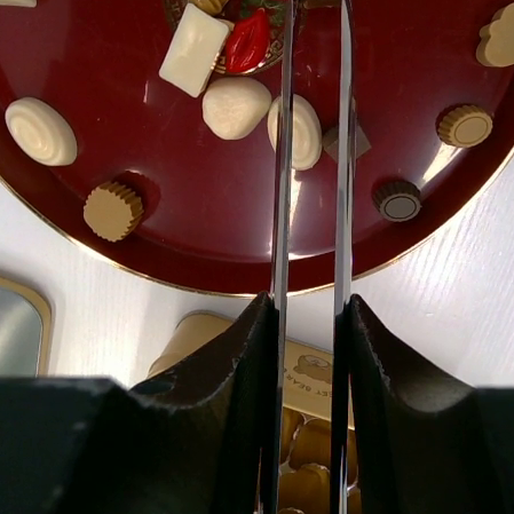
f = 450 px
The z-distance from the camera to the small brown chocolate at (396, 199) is 229 millimetres.
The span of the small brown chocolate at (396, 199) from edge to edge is 24 millimetres.
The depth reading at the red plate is 225 millimetres.
